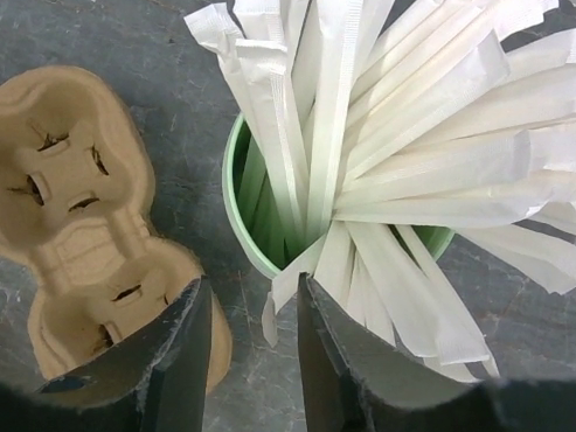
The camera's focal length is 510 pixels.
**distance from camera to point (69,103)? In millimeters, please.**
The depth is 299 millimeters.

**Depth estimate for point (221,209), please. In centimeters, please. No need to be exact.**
37 centimeters or so.

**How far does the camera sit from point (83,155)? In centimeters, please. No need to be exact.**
Estimated at 32 centimeters.

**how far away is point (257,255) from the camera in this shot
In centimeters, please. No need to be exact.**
Its depth is about 21 centimeters.

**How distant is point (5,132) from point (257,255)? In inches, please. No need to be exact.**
I'd say 7 inches.

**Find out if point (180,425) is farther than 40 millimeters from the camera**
Yep.

